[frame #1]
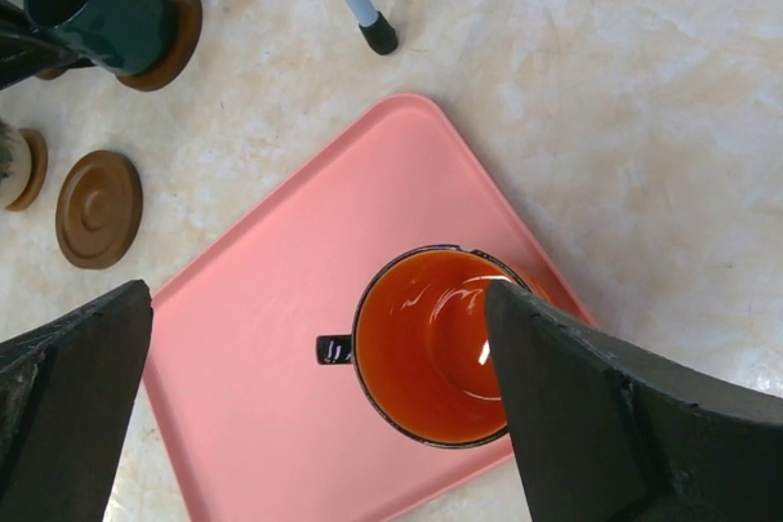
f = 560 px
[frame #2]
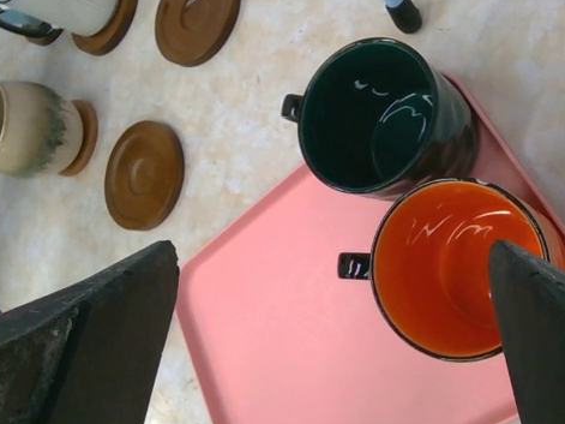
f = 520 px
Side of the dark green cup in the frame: right.
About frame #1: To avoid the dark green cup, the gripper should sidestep right.
